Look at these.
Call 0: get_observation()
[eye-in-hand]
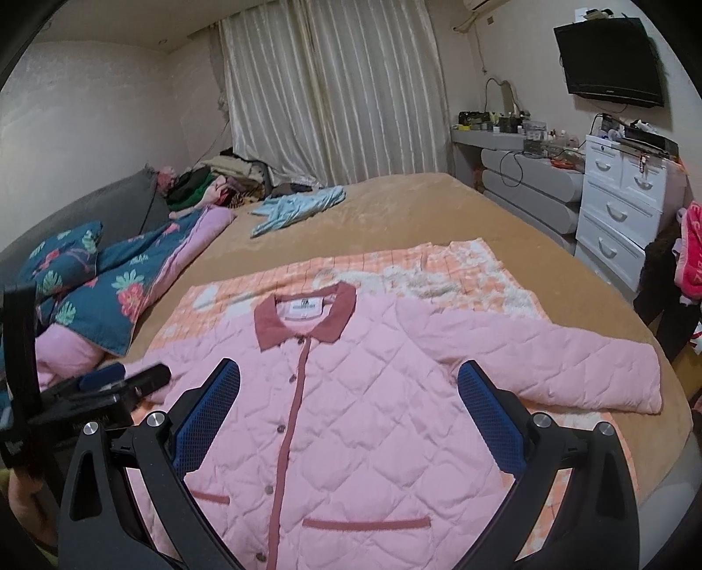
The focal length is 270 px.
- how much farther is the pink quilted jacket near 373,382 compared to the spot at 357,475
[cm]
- around 13.1 cm
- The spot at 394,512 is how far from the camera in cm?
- around 21.9 cm
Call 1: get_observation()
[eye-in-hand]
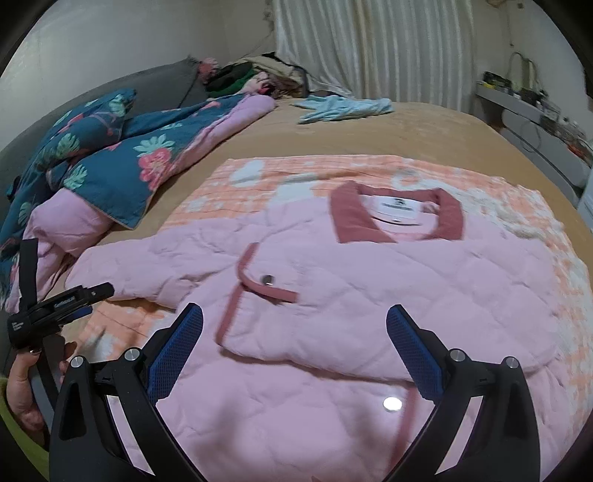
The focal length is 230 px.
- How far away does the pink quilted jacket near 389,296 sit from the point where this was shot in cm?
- around 20.8 cm
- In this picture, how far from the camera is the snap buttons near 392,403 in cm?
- around 15.6 cm
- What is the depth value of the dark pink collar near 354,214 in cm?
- around 34.2 cm
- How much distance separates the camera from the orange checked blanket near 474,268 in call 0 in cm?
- around 62.4 cm
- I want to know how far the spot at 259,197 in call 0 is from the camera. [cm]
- around 239.5 cm
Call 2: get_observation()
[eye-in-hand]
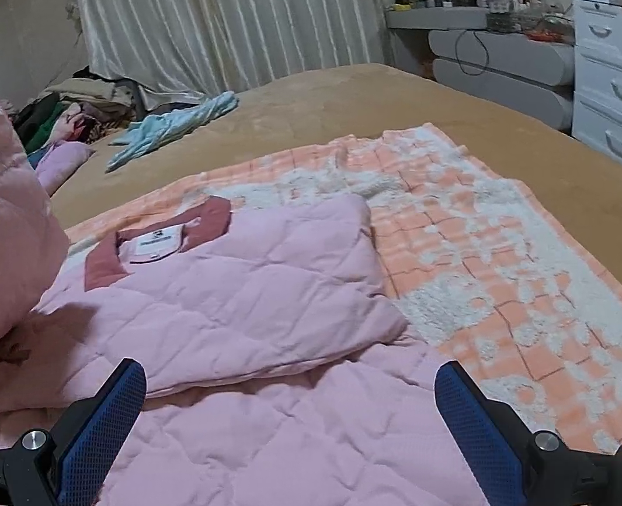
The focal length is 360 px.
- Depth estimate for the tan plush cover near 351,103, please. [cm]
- around 93.2 cm
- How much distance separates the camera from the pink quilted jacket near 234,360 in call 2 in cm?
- around 25.3 cm
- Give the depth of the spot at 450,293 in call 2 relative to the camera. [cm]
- around 31.0 cm
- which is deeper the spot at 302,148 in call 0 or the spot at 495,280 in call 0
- the spot at 302,148 in call 0
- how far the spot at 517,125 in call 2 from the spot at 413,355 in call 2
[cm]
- around 60.5 cm
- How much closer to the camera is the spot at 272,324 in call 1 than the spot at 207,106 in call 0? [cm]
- 198.8 cm
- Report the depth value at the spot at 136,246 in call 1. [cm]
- around 40.4 cm
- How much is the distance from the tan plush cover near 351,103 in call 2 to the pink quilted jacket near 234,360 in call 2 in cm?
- around 85.8 cm
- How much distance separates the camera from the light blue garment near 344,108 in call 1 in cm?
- around 89.4 cm
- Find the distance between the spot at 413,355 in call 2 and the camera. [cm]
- around 24.2 cm
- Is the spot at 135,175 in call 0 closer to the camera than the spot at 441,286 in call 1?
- nope
